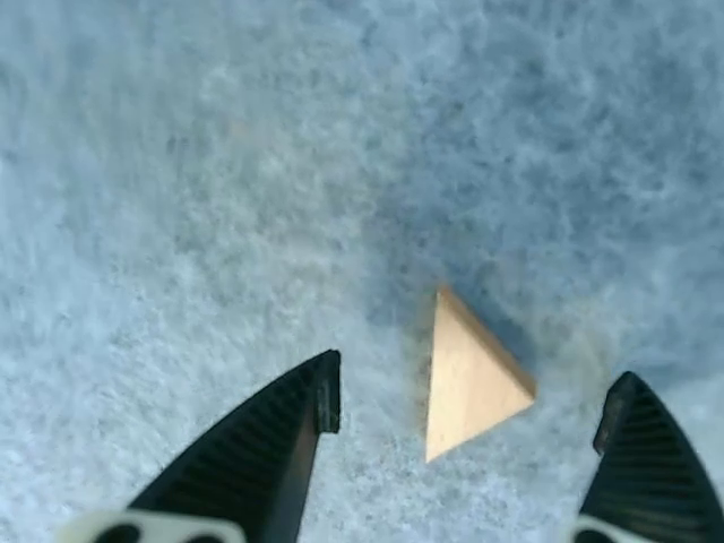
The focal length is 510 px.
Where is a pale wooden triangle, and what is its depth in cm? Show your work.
Pixel: (466, 396)
Endpoints: (430, 373), (533, 380)
Size in the image = √((533 − 430)² + (380 − 373)²) = 103 px
True size ≈ 2.6 cm
Depth = focal length × true size / size in the image = 510 × 2.6 / 103 = 12.9 cm
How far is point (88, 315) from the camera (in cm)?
15.7
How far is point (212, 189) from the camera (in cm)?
13.1
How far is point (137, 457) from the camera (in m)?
0.177
